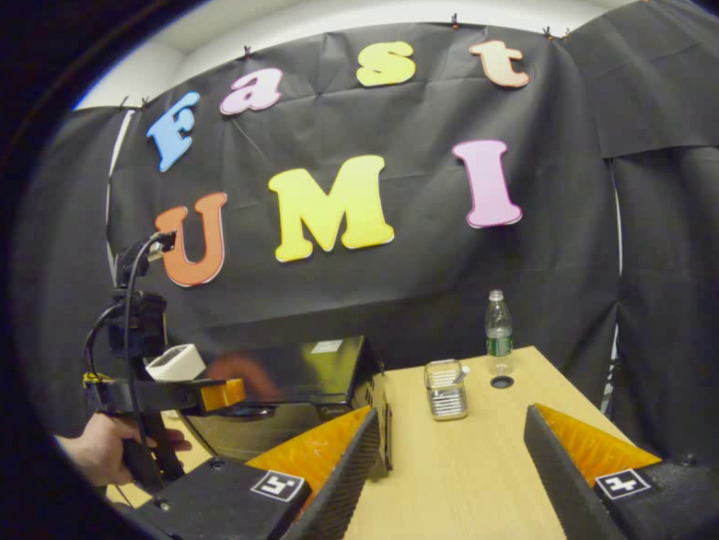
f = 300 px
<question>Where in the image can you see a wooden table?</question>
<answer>474,485</answer>
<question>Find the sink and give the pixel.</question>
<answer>Not found</answer>
